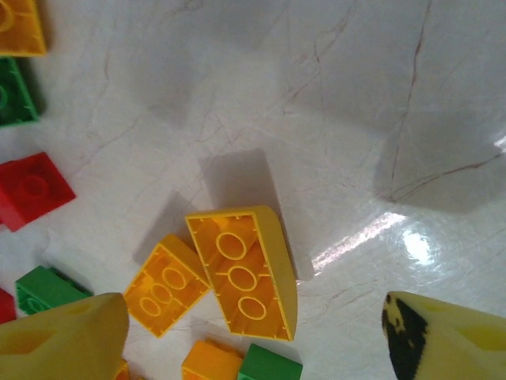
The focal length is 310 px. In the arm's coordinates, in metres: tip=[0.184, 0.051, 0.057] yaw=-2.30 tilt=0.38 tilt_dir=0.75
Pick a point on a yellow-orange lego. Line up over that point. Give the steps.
Yellow-orange lego: at (239, 241)
Where the gripper would land: (295, 227)
Error right in the picture: about -0.020 m
Error up in the picture: about -0.003 m
Picture right, in the arm's axes = (cos(yaw), sin(yaw)) = (cos(-2.30), sin(-2.30)) = (-0.666, -0.746)
Picture up, in the arm's axes = (-sin(yaw), cos(yaw)) = (0.746, -0.666)
Move = error right * picture right + error up * picture up = -0.020 * (-0.666, -0.746) + (-0.003) * (0.746, -0.666) = (0.011, 0.017) m
Goal = tip + move = (0.184, 0.051) + (0.011, 0.017) = (0.195, 0.068) m
Length of the move = sqrt(0.011^2 + 0.017^2) = 0.02025 m
Lined up to begin with (within 0.02 m)? 0.02025 >= 0.02, so no
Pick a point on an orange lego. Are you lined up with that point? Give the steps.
Orange lego: at (209, 360)
Where the gripper would land: (295, 227)
Error right in the picture: about -0.044 m
Error up in the picture: about -0.093 m
Picture right, in the arm's axes = (cos(yaw), sin(yaw)) = (cos(-2.30), sin(-2.30)) = (-0.666, -0.746)
Picture up, in the arm's axes = (-sin(yaw), cos(yaw)) = (0.746, -0.666)
Move = error right * picture right + error up * picture up = -0.044 * (-0.666, -0.746) + (-0.093) * (0.746, -0.666) = (-0.040, 0.095) m
Goal = tip + move = (0.184, 0.051) + (-0.040, 0.095) = (0.144, 0.146) m
Length of the move = sqrt((-0.040)^2 + 0.095^2) = 0.103 m
Lined up (within 0.02 m)? 0.103 >= 0.02, so no
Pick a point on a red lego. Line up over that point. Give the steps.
Red lego: at (34, 188)
Where the gripper would land: (295, 227)
Error right in the picture: about -0.142 m
Error up in the picture: about 0.004 m
Picture right, in the arm's axes = (cos(yaw), sin(yaw)) = (cos(-2.30), sin(-2.30)) = (-0.666, -0.746)
Picture up, in the arm's axes = (-sin(yaw), cos(yaw)) = (0.746, -0.666)
Move = error right * picture right + error up * picture up = -0.142 * (-0.666, -0.746) + 0.004 * (0.746, -0.666) = (0.098, 0.103) m
Goal = tip + move = (0.184, 0.051) + (0.098, 0.103) = (0.282, 0.154) m
Length of the move = sqrt(0.098^2 + 0.103^2) = 0.142 m
Lined up to begin with (within 0.02 m)? 0.142 >= 0.02, so no
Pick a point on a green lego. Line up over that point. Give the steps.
Green lego: at (262, 364)
Where the gripper would land: (295, 227)
Error right in the picture: about -0.013 m
Error up in the picture: about -0.088 m
Picture right, in the arm's axes = (cos(yaw), sin(yaw)) = (cos(-2.30), sin(-2.30)) = (-0.666, -0.746)
Picture up, in the arm's axes = (-sin(yaw), cos(yaw)) = (0.746, -0.666)
Move = error right * picture right + error up * picture up = -0.013 * (-0.666, -0.746) + (-0.088) * (0.746, -0.666) = (-0.057, 0.068) m
Goal = tip + move = (0.184, 0.051) + (-0.057, 0.068) = (0.127, 0.119) m
Length of the move = sqrt((-0.057)^2 + 0.068^2) = 0.089 m
Lined up to begin with (within 0.02 m)? 0.089 >= 0.02, so no
